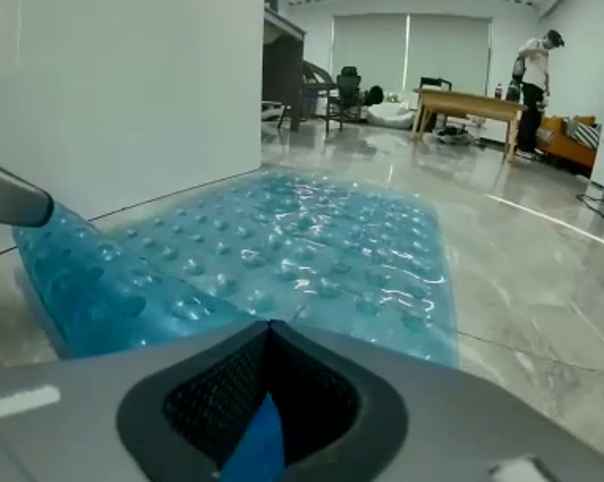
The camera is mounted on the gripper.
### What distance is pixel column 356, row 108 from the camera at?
468.4 centimeters

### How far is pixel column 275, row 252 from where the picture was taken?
28.0 centimeters

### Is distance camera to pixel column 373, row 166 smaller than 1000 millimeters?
Yes

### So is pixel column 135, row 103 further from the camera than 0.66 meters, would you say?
No

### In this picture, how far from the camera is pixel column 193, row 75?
35.2 centimeters

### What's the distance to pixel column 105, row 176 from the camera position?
29.0 centimeters

